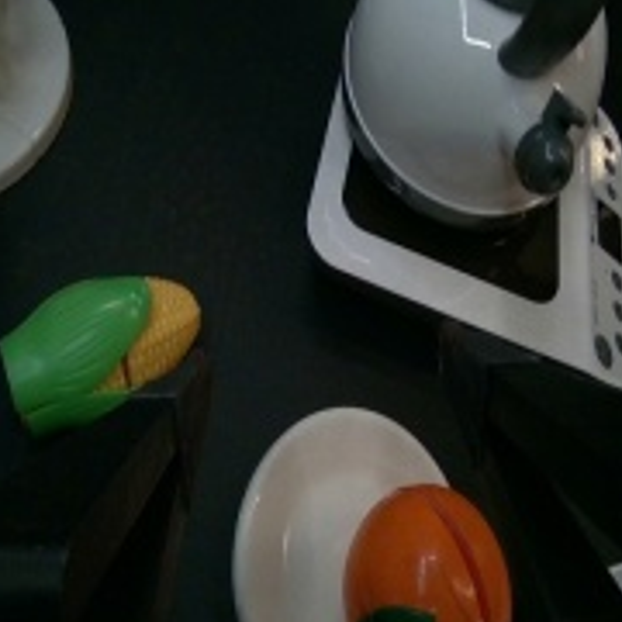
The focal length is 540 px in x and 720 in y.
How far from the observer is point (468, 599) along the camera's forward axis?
7.05 inches

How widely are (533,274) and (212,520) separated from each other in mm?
177

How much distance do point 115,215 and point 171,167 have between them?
36 mm

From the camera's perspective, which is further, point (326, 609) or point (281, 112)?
point (281, 112)

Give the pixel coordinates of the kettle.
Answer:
(457, 57)

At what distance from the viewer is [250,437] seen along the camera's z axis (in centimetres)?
25.1

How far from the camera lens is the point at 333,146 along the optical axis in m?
0.276

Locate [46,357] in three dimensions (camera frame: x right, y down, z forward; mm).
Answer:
(-99, 13, 204)

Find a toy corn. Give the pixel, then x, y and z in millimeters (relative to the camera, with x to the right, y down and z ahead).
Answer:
(98,343), at (-82, 9, 210)

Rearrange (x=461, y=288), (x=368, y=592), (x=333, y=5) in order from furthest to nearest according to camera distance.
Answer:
(x=333, y=5), (x=461, y=288), (x=368, y=592)

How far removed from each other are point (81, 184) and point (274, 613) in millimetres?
186

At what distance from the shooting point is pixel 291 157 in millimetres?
309

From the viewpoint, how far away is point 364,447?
24.4 cm

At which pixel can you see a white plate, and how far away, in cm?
[295,509], 23.0 cm

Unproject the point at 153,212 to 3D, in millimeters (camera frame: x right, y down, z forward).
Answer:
(-82, -39, 282)

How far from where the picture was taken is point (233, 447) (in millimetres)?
248

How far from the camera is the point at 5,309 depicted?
251 millimetres

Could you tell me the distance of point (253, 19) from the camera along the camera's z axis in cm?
34.2

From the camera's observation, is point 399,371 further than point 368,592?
Yes

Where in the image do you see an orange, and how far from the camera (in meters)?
(426, 585), 0.180 meters

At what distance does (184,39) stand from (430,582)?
267 mm
